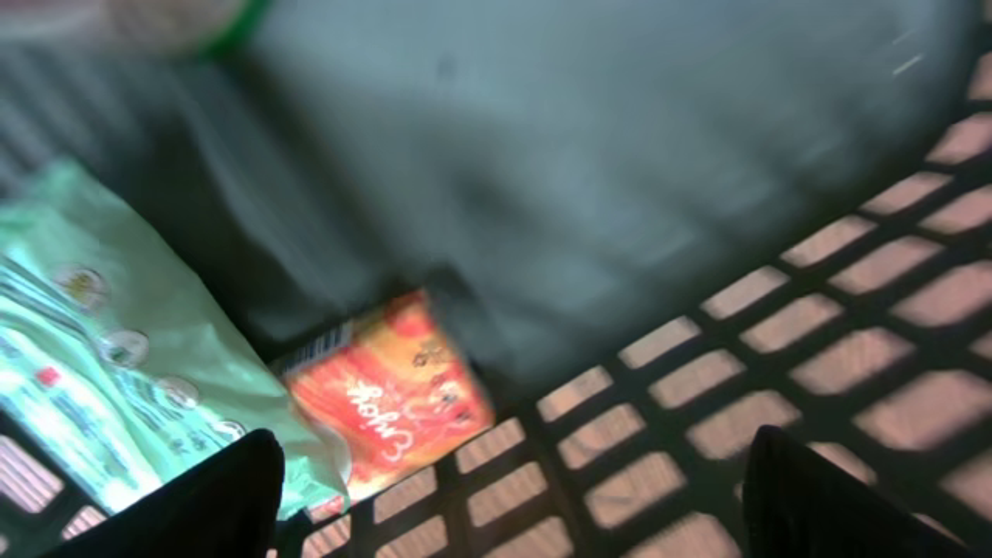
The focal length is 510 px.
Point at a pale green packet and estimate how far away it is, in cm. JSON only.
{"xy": [140, 385], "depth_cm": 14.3}
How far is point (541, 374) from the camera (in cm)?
20.1
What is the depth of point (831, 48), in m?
0.189
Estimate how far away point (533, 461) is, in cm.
17.1
